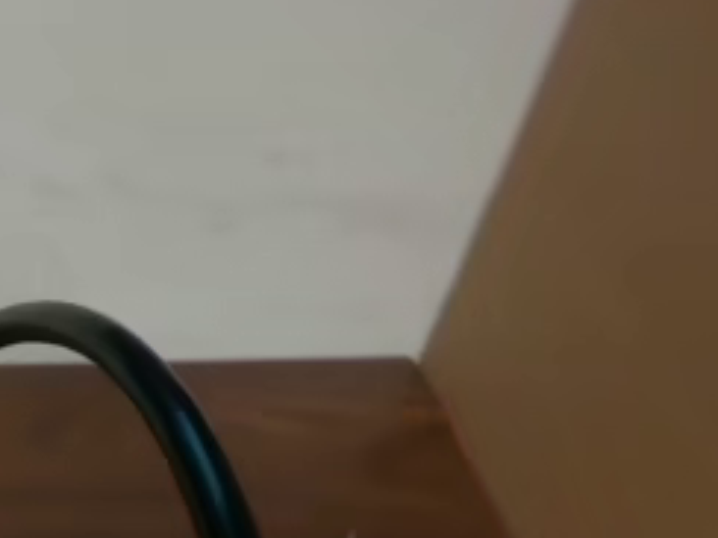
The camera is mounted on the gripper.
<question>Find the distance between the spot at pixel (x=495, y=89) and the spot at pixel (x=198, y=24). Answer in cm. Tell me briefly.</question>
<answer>Around 18.8cm.</answer>
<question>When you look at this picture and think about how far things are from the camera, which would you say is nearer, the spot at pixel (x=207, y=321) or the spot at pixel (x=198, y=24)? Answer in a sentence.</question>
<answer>That's the spot at pixel (x=198, y=24).</answer>
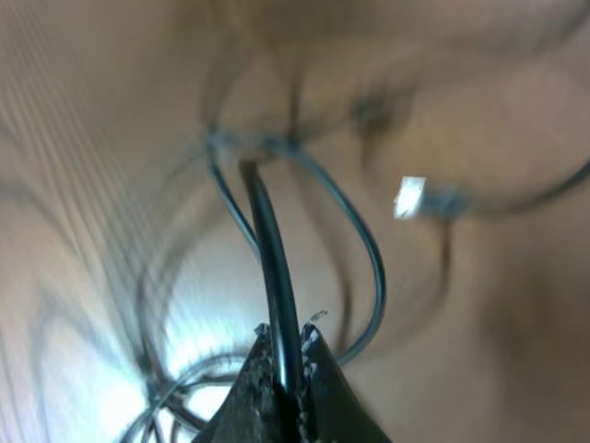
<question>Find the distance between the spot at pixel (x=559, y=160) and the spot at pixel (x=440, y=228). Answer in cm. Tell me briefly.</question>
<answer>Around 7.7cm.</answer>
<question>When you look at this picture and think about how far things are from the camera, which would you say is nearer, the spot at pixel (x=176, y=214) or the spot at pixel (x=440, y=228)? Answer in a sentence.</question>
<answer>That's the spot at pixel (x=440, y=228).</answer>
